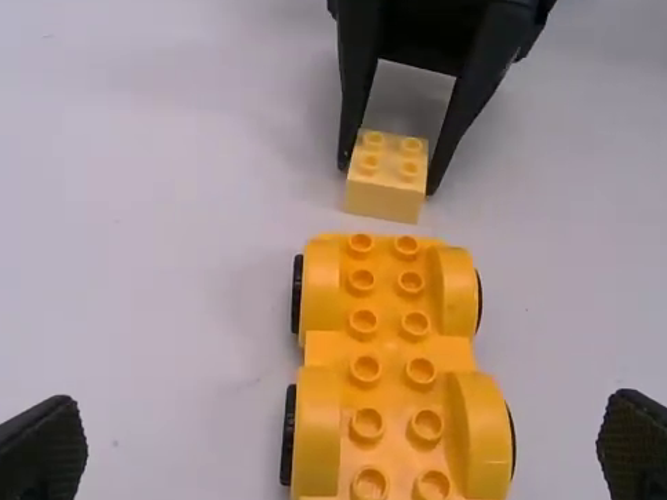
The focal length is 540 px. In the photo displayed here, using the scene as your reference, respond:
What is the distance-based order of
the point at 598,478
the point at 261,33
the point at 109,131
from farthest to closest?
the point at 261,33, the point at 109,131, the point at 598,478

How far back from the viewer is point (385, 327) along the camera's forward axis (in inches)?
6.66

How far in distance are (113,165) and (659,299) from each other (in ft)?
0.770

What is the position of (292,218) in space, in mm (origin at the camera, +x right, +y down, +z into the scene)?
(-17, -13, 224)

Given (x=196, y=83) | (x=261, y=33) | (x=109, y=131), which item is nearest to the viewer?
(x=109, y=131)

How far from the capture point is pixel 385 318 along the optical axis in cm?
17.1

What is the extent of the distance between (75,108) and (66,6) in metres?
0.113

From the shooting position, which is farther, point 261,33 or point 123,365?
point 261,33

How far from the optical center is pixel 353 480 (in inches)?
5.41

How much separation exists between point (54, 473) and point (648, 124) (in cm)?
32.2

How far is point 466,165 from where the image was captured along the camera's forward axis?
10.09 inches

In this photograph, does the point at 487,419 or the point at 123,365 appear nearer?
the point at 487,419

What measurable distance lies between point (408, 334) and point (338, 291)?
25 mm

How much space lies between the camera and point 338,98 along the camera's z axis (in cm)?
28.4

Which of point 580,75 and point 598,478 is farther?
point 580,75

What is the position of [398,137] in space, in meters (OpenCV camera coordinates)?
(0.029, -0.049, 0.233)

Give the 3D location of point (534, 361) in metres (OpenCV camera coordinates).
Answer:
(0.070, 0.039, 0.189)

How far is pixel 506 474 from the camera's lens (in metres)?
0.138

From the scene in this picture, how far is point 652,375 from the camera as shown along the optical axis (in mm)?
189

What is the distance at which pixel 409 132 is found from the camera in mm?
270

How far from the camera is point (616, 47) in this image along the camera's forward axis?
353 millimetres

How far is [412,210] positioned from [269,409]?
0.326ft

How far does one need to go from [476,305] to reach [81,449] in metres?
0.116
